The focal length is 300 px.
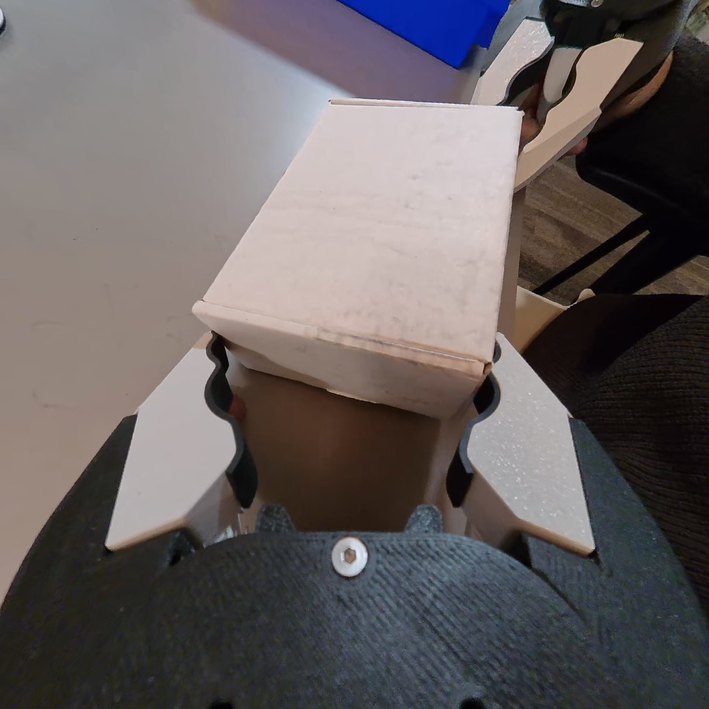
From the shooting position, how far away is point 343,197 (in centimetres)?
12.8

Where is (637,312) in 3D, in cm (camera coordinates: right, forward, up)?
(28.8, 30.3, 4.3)

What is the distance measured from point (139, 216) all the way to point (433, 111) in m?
0.170

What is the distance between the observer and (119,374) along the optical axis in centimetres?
13.9

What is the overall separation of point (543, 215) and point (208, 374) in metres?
1.908

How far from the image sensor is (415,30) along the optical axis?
0.308 meters

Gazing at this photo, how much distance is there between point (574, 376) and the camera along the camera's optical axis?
265 millimetres

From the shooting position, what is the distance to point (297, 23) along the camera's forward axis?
0.275 metres

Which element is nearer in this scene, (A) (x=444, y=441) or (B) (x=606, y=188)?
(A) (x=444, y=441)

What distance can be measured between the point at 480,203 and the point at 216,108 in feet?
0.686

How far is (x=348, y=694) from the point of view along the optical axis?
1.47 inches

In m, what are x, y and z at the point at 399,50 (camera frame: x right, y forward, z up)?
(0.047, 0.306, 0.312)

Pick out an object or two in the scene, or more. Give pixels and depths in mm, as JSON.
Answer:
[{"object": "grey tabletop", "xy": [115, 192], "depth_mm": 170}]

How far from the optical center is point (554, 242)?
1474 millimetres

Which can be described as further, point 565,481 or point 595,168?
point 595,168

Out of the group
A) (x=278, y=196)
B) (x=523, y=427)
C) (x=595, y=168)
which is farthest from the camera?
(x=595, y=168)

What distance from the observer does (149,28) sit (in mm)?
222

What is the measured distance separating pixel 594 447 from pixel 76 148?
28.1 centimetres
